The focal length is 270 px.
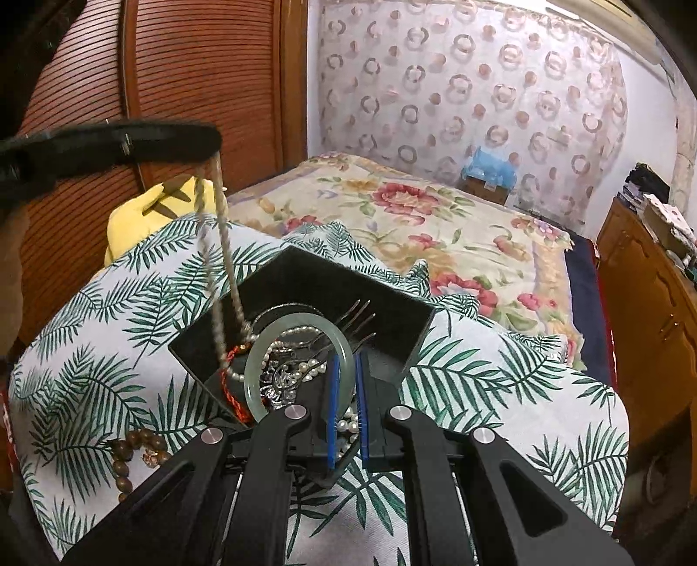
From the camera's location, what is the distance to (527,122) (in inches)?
46.80

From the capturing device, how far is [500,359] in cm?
19.7

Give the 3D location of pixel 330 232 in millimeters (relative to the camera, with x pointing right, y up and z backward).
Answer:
(-46, 170, -727)

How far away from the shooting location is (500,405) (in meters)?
0.171

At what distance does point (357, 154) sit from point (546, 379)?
215.4 centimetres

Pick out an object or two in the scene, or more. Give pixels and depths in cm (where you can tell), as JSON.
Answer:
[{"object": "pale green bangle", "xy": [257, 357]}, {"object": "bead necklace", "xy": [229, 264]}, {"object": "black tray", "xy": [331, 283], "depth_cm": 20.5}, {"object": "leaf-print cloth", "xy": [501, 383], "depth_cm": 18.3}]

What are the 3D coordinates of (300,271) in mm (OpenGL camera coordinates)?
(-38, 19, -217)

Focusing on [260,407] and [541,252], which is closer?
[260,407]

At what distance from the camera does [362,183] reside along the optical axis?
1.115 metres

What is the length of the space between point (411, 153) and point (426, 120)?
29.0 centimetres

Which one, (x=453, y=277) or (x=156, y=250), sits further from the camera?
(x=453, y=277)

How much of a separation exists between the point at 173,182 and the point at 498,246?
3.409 feet

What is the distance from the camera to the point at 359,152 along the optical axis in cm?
193.9

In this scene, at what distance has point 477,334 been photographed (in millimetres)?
216

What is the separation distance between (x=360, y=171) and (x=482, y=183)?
861 mm

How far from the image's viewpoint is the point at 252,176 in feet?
3.586

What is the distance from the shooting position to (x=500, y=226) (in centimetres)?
93.6

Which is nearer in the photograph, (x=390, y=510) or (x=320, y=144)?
(x=390, y=510)
